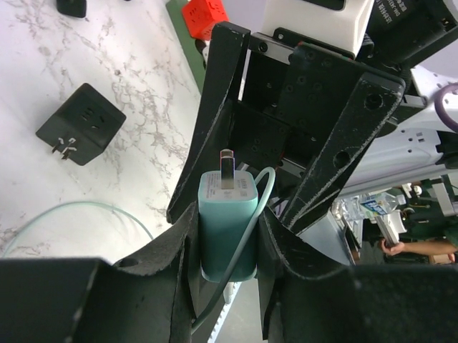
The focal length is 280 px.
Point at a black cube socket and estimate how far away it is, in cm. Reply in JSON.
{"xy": [84, 124], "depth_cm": 29.3}
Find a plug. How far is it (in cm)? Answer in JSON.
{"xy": [227, 191], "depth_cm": 12.4}
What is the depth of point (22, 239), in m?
0.27
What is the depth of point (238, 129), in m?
0.20
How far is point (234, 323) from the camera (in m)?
0.45
